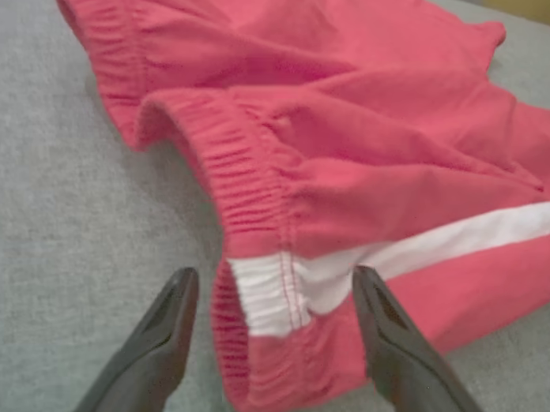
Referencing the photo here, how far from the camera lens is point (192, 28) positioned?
0.466 feet

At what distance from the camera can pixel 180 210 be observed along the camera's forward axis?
140 mm

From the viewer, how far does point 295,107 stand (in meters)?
0.13

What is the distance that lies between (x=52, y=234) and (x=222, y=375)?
0.07m

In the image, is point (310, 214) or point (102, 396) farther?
point (310, 214)

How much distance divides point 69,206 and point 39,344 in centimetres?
4.6

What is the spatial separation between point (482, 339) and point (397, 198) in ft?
0.24

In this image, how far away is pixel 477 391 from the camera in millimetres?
136

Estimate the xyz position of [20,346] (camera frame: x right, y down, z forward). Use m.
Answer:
(-0.069, 0.038, 0.099)

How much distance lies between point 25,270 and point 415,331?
109mm

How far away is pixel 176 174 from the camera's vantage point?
0.490 ft

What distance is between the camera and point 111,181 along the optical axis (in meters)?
0.14

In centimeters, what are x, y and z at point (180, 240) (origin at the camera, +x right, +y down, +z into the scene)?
(-3.2, 1.2, 13.2)

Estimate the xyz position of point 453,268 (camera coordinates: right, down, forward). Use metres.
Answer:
(0.064, 0.022, 0.137)

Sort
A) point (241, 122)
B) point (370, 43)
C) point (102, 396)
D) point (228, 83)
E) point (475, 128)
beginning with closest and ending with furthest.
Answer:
point (102, 396) < point (241, 122) < point (228, 83) < point (475, 128) < point (370, 43)

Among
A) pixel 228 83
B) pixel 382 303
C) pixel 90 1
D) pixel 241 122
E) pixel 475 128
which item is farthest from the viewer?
pixel 475 128

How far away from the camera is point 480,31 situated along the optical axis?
300 millimetres

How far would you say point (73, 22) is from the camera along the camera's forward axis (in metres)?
0.14

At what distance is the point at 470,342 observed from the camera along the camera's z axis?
0.15m

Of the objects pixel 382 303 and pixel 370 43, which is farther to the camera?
pixel 370 43

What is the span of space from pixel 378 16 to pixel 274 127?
0.21 m

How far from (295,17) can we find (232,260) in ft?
0.51

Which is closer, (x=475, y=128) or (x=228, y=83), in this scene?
(x=228, y=83)
